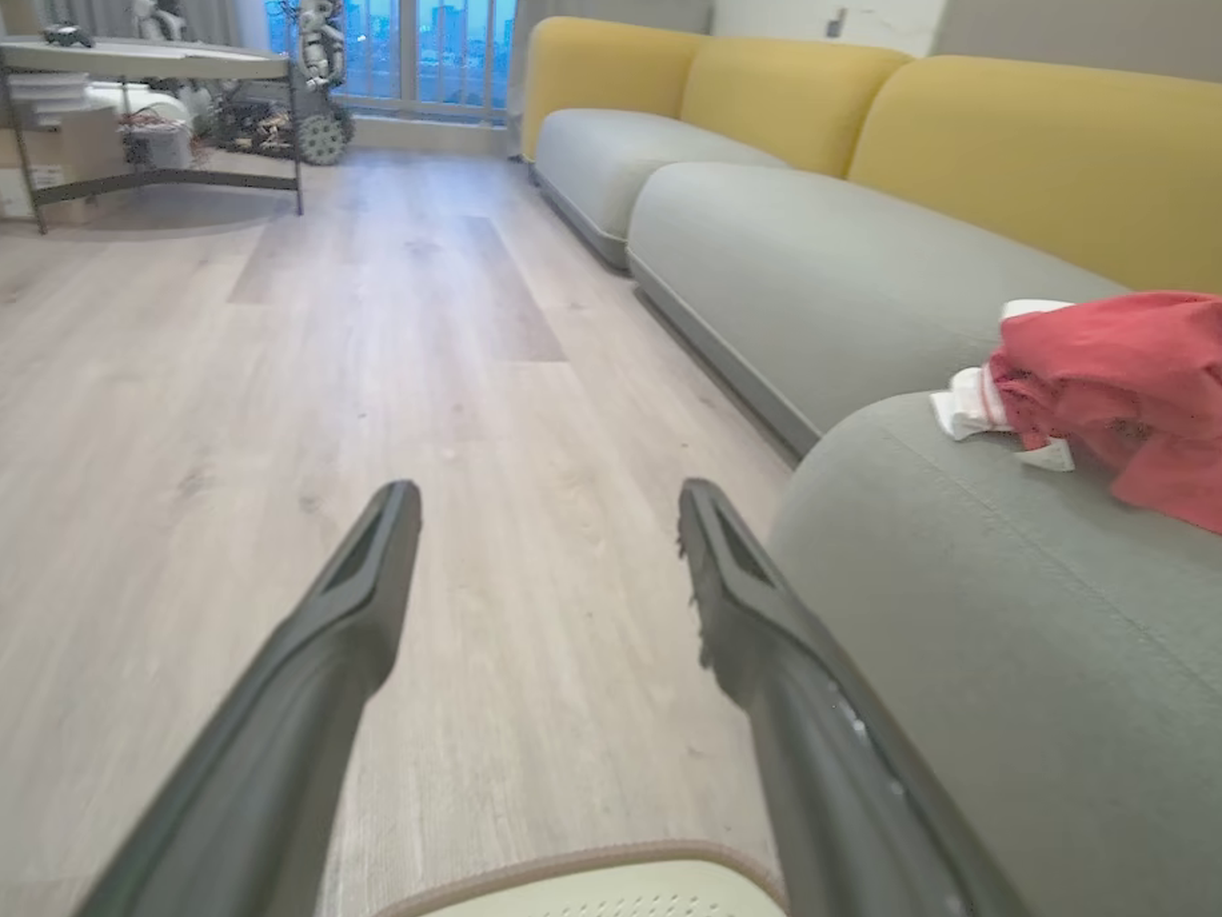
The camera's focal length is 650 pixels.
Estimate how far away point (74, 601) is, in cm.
71.4
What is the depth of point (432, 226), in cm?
218.0
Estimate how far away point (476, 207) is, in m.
2.471
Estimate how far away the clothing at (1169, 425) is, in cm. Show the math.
True size: about 14.6 cm
Opposite edges: (1142, 507), (1214, 295)
Size in pixels = sqrt((1214 - 1142)^2 + (507 - 295)^2) = 224 px
Depth = focal length * true size / size in pixels = 650 * 14.6 / 224 = 42.4 cm
